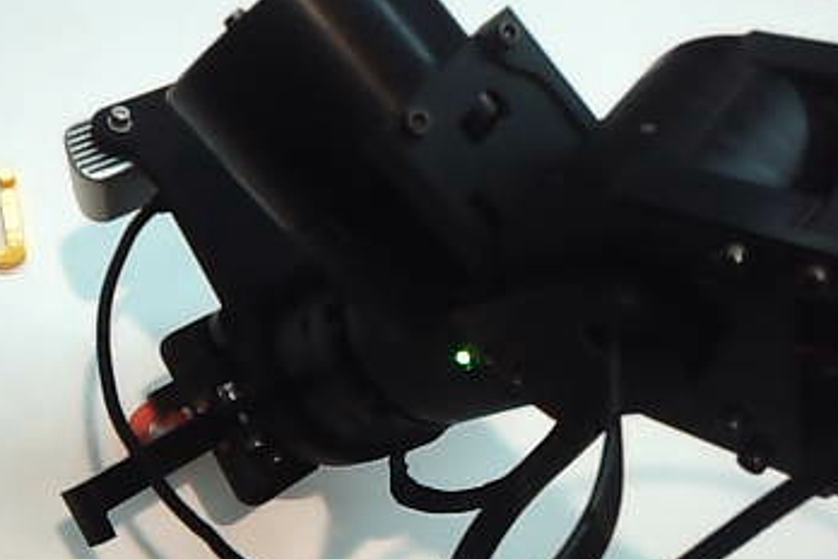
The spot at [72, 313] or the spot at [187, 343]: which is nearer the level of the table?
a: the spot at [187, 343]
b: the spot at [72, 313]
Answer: b
